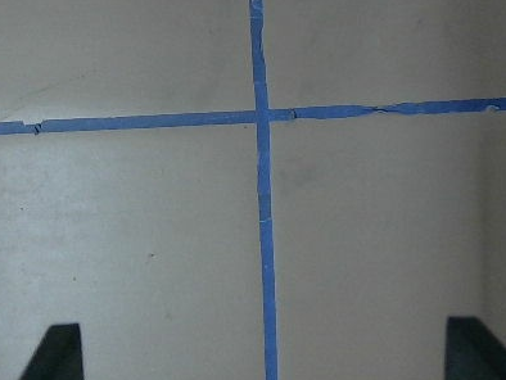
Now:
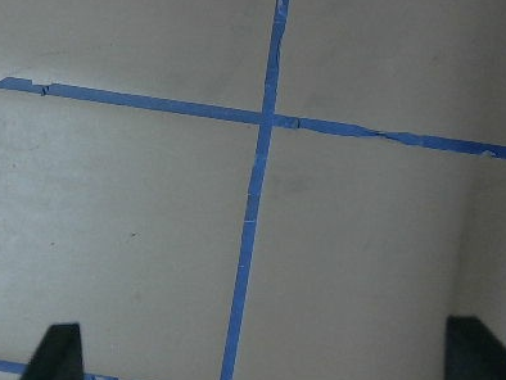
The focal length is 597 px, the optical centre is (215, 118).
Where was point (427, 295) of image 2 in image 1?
[457, 262]
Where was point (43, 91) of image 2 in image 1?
[35, 130]
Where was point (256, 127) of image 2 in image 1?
[253, 126]
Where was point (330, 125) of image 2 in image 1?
[327, 109]
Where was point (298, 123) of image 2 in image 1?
[294, 114]
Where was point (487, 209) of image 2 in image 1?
[501, 164]
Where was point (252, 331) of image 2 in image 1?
[288, 330]
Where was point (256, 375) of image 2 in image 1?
[301, 372]
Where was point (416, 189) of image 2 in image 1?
[426, 157]
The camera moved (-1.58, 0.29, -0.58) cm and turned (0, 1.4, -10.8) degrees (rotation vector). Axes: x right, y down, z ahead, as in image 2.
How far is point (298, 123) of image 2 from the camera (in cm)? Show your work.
Same point in image 1: (294, 114)
Lens distortion: small
Without the rotation = (294, 114) rotated by (0, -1.4, 10.8) degrees = (279, 127)
Shift in x = 279 - 298 = -19 px
Pixels from centre = 279 - 215 = 64 px
Depth = (focal length × move right - pixels from centre × move ahead) / shift = (597 × (-1.58) - 64 × (-0.58)) / (-19) = (-943.26 - (-37.12)) / (-19) = -906.14 / (-19) = 47.7 cm
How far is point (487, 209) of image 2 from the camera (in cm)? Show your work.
Same point in image 1: (501, 164)
Lens distortion: small
Without the rotation = (501, 164) rotated by (0, -1.4, 10.8) degrees = (470, 214)
Shift in x = 470 - 487 = -17 px
Pixels from centre = 470 - 215 = 255 px
Depth = (focal length × move right - pixels from centre × move ahead) / shift = (597 × (-1.58) - 255 × (-0.58)) / (-17) = (-943.26 - (-147.9)) / (-17) = -795.36 / (-17) = 46.8 cm
